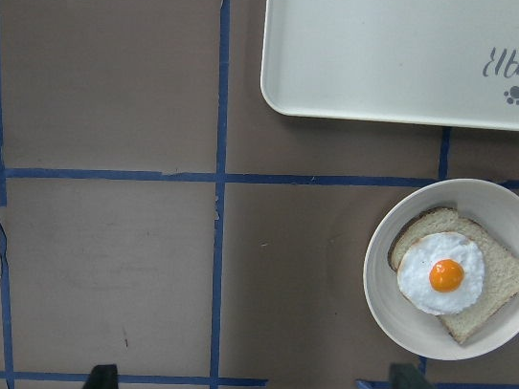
**Question:** Picture-wise, does getting the round off-white plate at column 482, row 201 to the egg-bearing slice require moving it down or up?
**Answer:** down

**Question:** Is the egg-bearing slice too broad to fit between fingers with a 16 centimetres opening?
**Answer:** no

**Question:** is the round off-white plate at column 482, row 201 down or up from the bread in the frame
**Answer:** up

**Question:** Would the egg-bearing slice need to be nudged right or left to be horizontally centred in the image?
**Answer:** left

